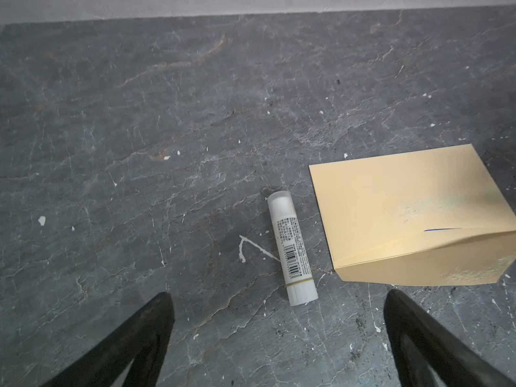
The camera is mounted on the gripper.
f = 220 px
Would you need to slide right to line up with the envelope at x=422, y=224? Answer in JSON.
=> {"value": true}
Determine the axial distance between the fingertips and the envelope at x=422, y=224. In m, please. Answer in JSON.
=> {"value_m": 0.127}
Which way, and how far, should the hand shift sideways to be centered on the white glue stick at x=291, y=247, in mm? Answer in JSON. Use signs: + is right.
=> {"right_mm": 13}
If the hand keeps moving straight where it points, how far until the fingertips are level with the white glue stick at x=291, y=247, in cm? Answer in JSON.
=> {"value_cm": 8.8}
